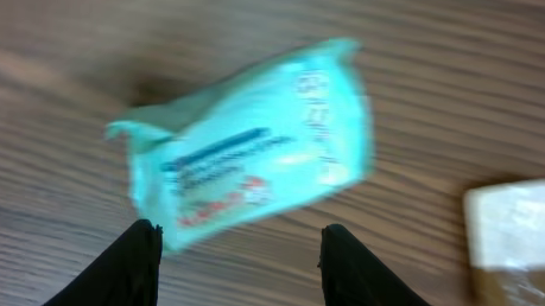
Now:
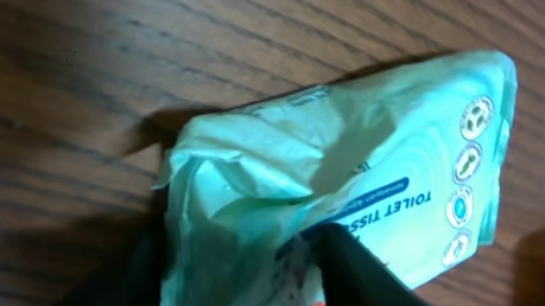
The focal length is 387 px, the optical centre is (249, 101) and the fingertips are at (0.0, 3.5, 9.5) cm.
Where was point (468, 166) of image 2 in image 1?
[314, 116]
